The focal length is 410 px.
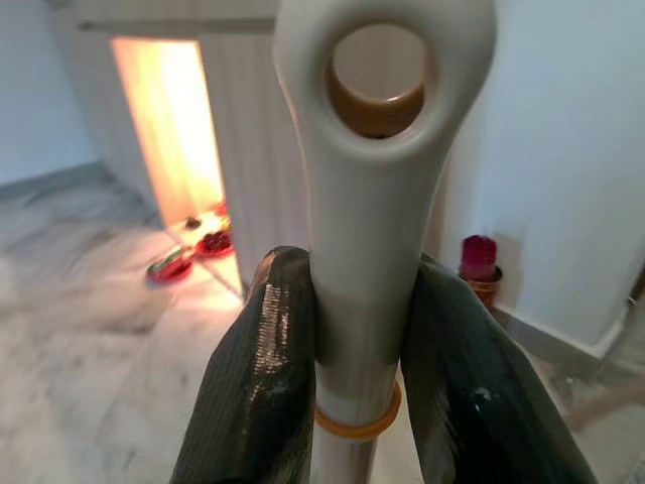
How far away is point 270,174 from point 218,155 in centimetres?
22.5

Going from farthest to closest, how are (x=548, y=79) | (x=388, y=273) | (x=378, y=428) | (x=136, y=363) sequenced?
(x=136, y=363), (x=548, y=79), (x=378, y=428), (x=388, y=273)

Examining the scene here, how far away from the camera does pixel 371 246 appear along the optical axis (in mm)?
69

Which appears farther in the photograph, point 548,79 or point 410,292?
point 548,79

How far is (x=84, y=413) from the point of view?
0.930 m

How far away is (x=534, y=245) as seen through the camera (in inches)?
36.26

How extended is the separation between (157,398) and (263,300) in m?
1.030

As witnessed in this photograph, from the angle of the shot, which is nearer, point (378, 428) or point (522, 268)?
point (378, 428)

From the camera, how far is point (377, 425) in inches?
4.03

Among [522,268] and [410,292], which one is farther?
[522,268]

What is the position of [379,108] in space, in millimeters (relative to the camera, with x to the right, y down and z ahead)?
(9, -22, 67)

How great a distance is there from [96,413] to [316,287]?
1069 millimetres

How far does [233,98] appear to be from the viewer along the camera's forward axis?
853mm

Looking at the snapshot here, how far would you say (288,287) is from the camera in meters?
0.072

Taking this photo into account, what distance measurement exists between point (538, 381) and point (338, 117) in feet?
0.166

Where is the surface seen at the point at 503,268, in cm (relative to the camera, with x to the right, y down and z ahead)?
(43.1, 6.9, 100.7)

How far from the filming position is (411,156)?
6.0cm

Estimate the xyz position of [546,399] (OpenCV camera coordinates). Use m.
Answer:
(0.033, 0.024, 0.061)

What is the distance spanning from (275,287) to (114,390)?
1.091 m

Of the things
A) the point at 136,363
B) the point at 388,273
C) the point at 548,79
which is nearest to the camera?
the point at 388,273

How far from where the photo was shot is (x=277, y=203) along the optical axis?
2.853ft

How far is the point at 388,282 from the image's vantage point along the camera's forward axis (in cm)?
7.4

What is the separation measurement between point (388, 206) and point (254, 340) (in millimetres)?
29
